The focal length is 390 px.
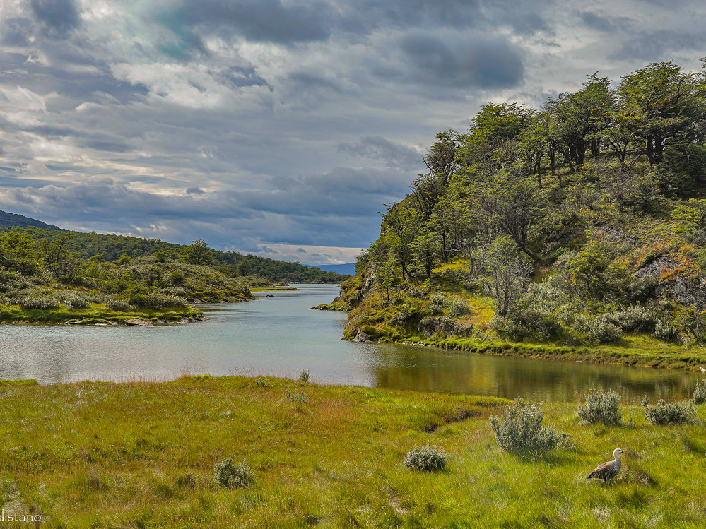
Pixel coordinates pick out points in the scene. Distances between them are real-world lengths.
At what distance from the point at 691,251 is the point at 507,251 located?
21.0 metres

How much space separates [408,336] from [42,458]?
48.2 metres

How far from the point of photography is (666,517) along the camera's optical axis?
6.10 meters

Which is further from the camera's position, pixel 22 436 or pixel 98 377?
pixel 98 377

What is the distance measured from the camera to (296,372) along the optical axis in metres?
34.4

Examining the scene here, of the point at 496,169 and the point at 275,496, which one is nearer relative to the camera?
the point at 275,496

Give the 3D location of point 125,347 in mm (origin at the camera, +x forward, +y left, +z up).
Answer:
(45352, 27206, -9910)

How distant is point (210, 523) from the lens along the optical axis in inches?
281

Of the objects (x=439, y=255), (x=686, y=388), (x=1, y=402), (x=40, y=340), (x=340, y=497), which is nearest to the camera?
(x=340, y=497)

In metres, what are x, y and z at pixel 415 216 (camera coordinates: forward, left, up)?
(79.34, -12.67, 9.78)

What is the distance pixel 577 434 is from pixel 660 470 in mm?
4519

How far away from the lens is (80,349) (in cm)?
4253

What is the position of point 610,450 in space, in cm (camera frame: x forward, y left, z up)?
(1038, -678, -493)

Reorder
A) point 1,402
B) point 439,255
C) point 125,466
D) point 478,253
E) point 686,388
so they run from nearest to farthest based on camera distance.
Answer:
1. point 125,466
2. point 1,402
3. point 686,388
4. point 478,253
5. point 439,255

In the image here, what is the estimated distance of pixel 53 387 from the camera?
20946mm

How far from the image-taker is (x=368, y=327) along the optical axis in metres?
58.1

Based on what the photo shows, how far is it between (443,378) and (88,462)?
26.8 m

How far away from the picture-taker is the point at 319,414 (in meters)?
18.5

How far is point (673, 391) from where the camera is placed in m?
25.5

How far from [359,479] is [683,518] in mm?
6136

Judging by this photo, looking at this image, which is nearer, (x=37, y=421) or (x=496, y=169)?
(x=37, y=421)

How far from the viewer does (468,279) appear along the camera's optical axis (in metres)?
63.0

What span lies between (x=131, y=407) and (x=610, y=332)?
4406cm
